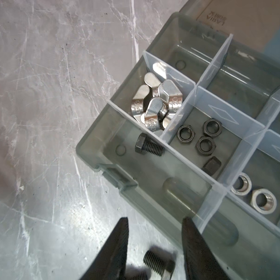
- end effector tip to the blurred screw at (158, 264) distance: 11.1 centimetres
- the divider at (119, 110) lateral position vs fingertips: 3.4 centimetres left
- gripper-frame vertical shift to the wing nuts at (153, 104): 3.6 centimetres up
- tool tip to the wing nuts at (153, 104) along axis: 11.7 centimetres
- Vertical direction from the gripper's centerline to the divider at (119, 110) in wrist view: up
